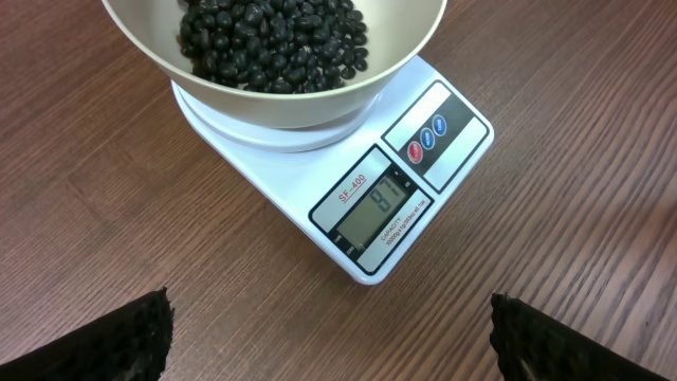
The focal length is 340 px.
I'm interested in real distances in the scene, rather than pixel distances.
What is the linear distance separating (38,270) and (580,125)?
405 mm

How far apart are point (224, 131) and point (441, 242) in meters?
0.16

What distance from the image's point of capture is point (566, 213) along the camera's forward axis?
262 millimetres

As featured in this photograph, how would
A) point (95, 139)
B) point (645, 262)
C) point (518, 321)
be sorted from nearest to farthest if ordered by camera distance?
point (518, 321) < point (95, 139) < point (645, 262)

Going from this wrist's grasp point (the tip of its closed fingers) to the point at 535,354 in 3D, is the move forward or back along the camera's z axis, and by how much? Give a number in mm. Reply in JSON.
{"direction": "back", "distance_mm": 17}

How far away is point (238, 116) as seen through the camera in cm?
17.0

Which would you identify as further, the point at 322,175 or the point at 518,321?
the point at 322,175

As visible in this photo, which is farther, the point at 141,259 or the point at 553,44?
the point at 553,44

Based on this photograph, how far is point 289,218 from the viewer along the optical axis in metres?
0.21

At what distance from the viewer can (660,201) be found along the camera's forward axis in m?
0.28

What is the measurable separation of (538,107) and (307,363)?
0.27 meters

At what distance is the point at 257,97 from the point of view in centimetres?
13.7

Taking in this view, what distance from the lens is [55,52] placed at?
24.3 centimetres

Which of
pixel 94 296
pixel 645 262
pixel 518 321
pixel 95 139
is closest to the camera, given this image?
pixel 518 321

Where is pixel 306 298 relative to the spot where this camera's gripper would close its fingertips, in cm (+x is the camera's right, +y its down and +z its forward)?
(-2.0, 3.5, 12.4)

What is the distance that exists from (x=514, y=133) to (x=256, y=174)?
8.06 inches

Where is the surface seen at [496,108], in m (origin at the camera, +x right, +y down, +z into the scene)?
(0.129, -0.068, 0.279)

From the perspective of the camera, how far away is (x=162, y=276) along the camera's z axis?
21.2 centimetres

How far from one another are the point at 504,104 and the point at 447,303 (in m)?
0.17

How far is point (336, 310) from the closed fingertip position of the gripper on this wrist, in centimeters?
13.2

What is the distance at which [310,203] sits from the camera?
0.21 metres

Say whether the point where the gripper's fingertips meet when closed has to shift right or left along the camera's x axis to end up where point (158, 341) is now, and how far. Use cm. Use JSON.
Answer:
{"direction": "left", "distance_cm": 4.6}

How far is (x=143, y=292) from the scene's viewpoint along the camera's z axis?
20.8 centimetres

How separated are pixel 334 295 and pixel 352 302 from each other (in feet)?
0.04

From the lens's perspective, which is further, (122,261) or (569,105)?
(569,105)

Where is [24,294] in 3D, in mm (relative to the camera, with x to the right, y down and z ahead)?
(-184, 60, 199)

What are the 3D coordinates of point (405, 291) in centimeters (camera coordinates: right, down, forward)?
(4.4, 6.7, 22.9)
